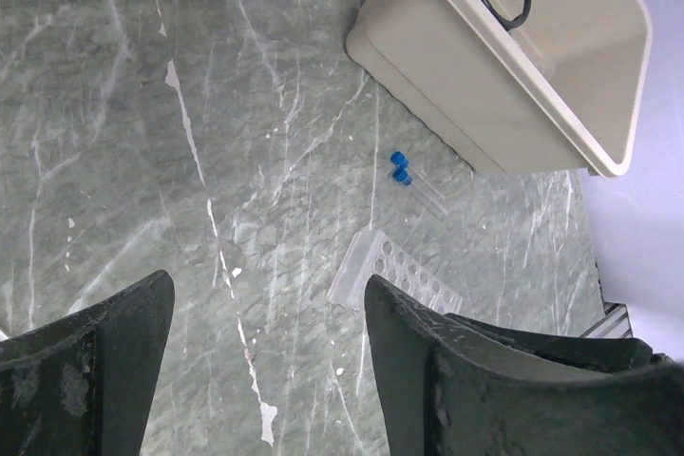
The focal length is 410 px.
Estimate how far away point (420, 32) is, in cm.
33.3
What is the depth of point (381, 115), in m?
0.432
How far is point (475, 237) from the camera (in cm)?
49.7
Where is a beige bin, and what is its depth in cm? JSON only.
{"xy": [524, 94], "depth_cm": 33.6}
